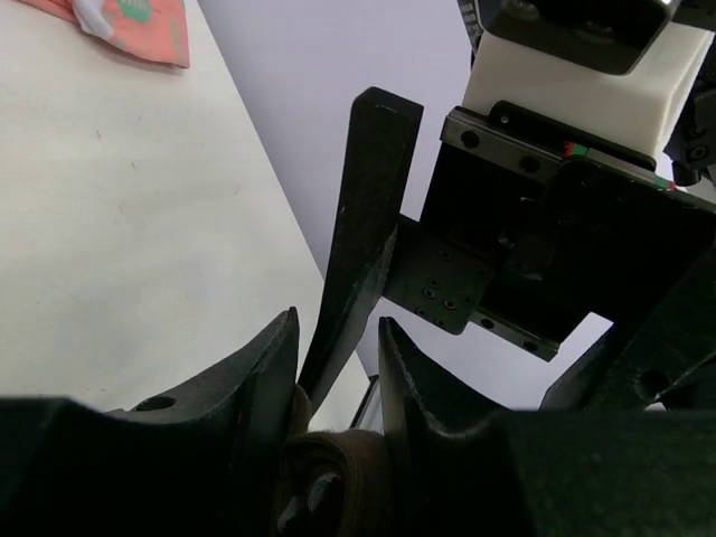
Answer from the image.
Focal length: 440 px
Operator: Give me the range from the camera to the point at 421,385. No need to be exact.
Robot: 9 centimetres
Operator: need distance the point at 346,490 to the point at 258,115
No need to be exact.
Robot: 65 centimetres
Operator: need distance the point at 671,55 to the point at 421,385
No need to be exact.
Robot: 10 centimetres
Operator: Compare the point at 258,115 with the point at 346,490: which one is closer to the camera?
Robot: the point at 346,490
